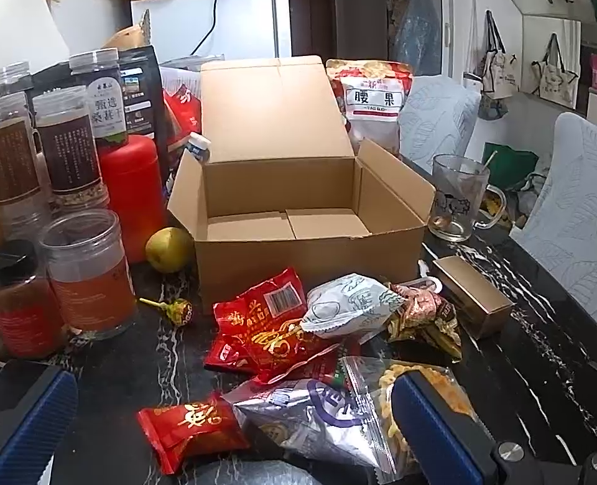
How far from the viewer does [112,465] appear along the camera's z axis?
221 millimetres

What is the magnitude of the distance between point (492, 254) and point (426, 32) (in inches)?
80.64

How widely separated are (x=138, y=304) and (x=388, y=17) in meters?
2.821

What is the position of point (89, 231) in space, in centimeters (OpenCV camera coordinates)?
(-20.6, -1.2, 33.9)

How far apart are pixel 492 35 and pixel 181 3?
1849 millimetres

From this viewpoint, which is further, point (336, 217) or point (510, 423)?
point (336, 217)

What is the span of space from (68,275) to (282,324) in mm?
198

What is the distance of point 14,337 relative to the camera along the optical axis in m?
0.279

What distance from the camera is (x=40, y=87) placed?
0.390m

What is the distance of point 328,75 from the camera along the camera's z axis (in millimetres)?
687

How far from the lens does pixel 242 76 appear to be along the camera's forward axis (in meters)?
0.637

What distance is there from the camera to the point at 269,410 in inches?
9.34

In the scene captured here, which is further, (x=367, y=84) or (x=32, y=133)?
(x=367, y=84)

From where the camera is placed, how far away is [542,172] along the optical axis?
188.4 cm

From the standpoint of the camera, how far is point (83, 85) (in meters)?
0.343

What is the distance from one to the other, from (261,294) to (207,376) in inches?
3.41

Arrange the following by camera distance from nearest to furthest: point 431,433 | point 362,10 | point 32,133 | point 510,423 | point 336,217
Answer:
point 431,433
point 510,423
point 32,133
point 336,217
point 362,10

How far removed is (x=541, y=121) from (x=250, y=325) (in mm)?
2512

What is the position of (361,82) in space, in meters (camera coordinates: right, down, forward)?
(0.130, -0.305, 0.684)

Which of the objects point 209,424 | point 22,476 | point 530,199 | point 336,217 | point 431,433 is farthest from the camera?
point 530,199

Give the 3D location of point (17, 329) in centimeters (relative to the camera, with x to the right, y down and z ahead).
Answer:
(-25.7, 8.0, 27.7)

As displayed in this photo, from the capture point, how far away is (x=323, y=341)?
305 mm
